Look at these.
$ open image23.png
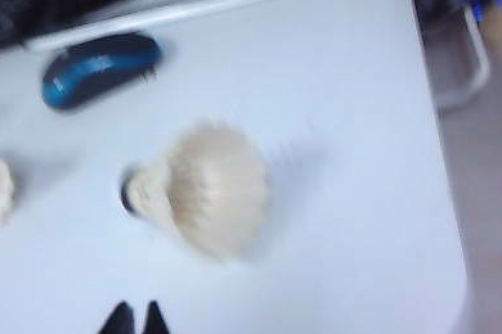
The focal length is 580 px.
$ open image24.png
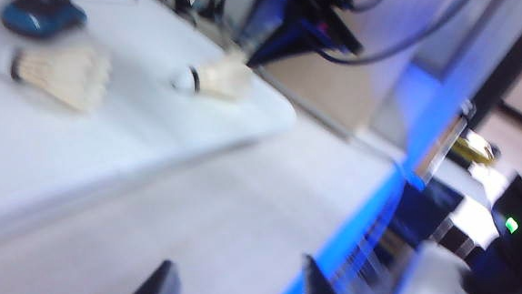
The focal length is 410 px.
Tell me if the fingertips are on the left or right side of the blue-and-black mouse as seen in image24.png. Right
